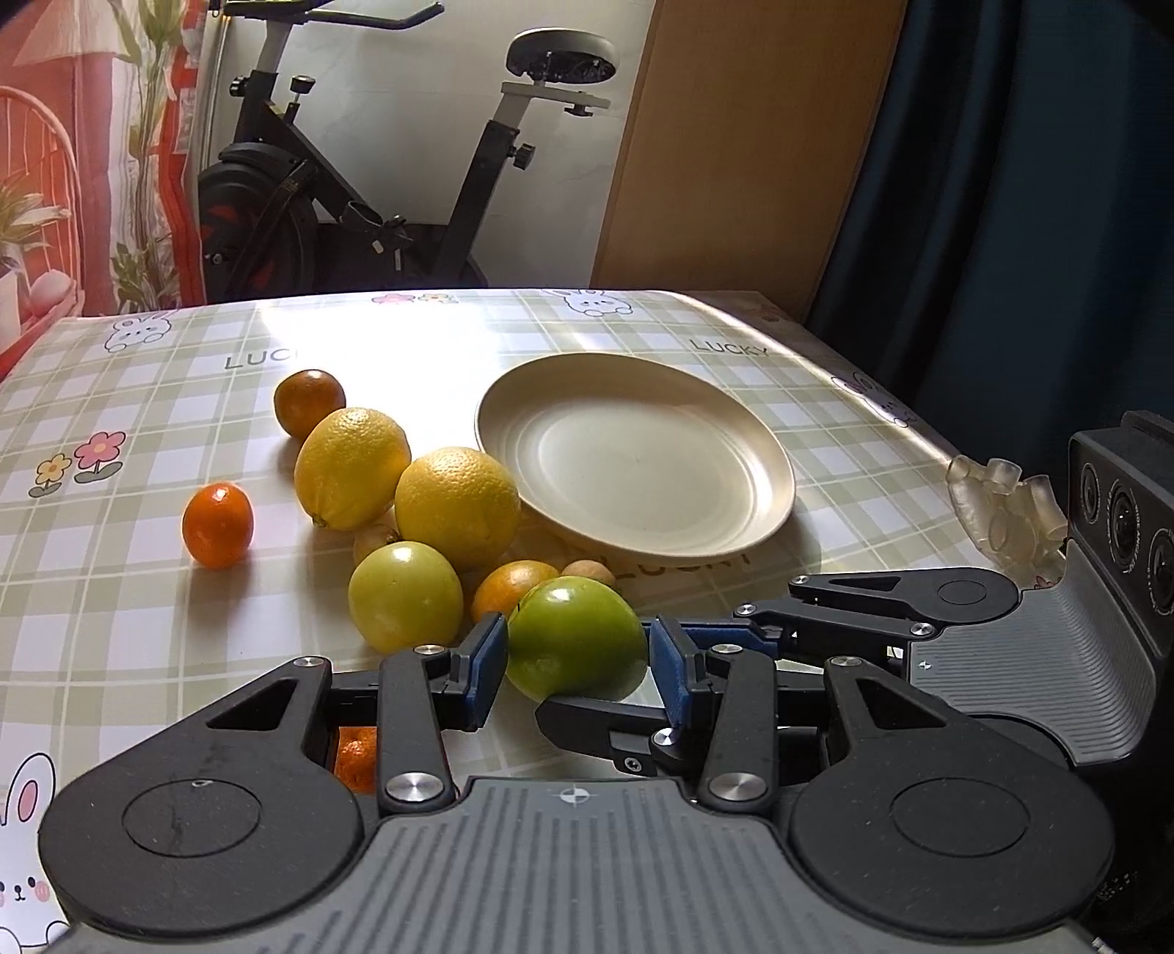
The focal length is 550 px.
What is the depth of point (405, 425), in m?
0.328
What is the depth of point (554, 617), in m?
0.148
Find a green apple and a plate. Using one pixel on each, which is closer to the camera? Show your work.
Green apple: pixel (405, 597), depth ≈ 19.2 cm
Plate: pixel (642, 461), depth ≈ 33.2 cm
Comparison: 19.2 < 33.2
Answer: green apple
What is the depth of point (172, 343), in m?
0.356
